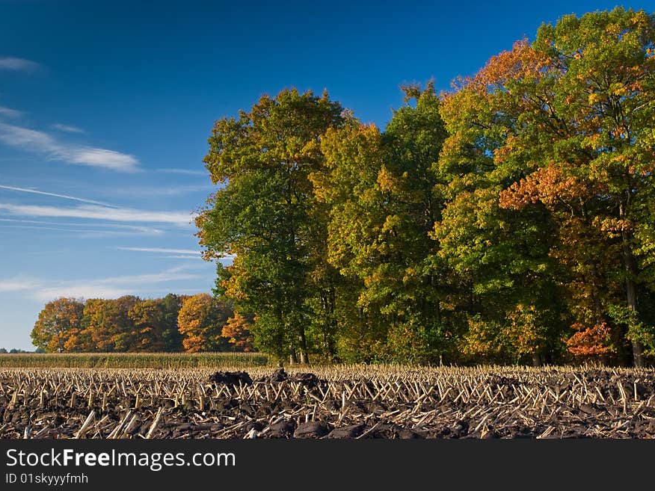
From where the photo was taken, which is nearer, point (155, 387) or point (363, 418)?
point (363, 418)

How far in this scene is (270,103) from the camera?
42277 mm

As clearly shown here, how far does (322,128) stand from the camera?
41718 millimetres

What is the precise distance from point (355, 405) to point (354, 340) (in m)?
23.2

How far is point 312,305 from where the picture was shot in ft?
125

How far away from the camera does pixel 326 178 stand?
35.9 meters

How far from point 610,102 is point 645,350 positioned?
34.6 feet

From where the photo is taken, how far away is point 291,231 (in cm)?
3800

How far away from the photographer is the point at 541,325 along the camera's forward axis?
31.1 metres

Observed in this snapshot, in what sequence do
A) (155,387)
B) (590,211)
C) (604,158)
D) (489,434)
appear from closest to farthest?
1. (489,434)
2. (155,387)
3. (604,158)
4. (590,211)

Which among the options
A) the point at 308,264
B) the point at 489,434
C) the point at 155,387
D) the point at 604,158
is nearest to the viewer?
the point at 489,434

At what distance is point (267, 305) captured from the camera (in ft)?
125

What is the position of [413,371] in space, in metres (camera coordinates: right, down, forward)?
(2.96, 4.34, 22.97)

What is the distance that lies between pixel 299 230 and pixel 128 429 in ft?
99.2

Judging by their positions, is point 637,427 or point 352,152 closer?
point 637,427

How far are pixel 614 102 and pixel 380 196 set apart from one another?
1132cm

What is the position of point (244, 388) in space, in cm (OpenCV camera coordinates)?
(-185, 320, 1501)

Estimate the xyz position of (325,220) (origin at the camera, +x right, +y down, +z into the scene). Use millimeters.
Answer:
(-105, -1381, 37406)

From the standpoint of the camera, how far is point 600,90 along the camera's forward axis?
27.7 m

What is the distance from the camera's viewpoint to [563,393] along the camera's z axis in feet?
46.2

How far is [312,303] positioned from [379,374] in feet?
58.9

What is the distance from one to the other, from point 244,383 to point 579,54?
70.1 feet

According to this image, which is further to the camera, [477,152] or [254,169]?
[254,169]
